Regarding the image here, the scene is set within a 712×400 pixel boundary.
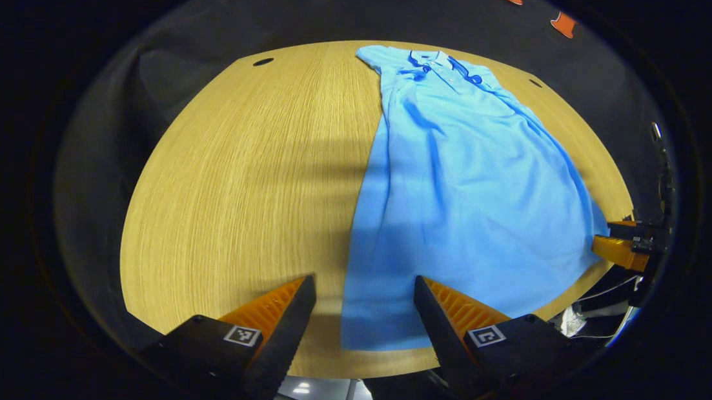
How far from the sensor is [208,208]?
182mm

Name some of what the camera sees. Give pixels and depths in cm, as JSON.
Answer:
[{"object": "table", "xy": [235, 186], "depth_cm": 19.4}, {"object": "shirt", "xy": [463, 178], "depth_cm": 18.2}]

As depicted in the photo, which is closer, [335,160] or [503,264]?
[503,264]

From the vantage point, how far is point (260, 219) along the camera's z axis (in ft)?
0.574

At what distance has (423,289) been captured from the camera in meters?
0.123

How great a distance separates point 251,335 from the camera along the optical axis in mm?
63

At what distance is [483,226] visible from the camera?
6.27 inches

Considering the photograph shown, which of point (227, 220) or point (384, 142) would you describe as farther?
point (384, 142)

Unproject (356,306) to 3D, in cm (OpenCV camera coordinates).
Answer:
(-0.1, 9.2, 13.7)

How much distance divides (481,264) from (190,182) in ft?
1.094

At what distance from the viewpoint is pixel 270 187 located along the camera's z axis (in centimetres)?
19.1

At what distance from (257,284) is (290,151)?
0.511 feet

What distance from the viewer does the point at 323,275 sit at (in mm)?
151

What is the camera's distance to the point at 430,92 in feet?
0.887

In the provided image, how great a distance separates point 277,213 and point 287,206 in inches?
0.46

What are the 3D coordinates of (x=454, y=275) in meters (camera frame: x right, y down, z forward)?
(0.079, 0.068, 0.142)

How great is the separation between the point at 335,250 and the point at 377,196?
0.064 metres

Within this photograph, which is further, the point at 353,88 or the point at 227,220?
the point at 353,88
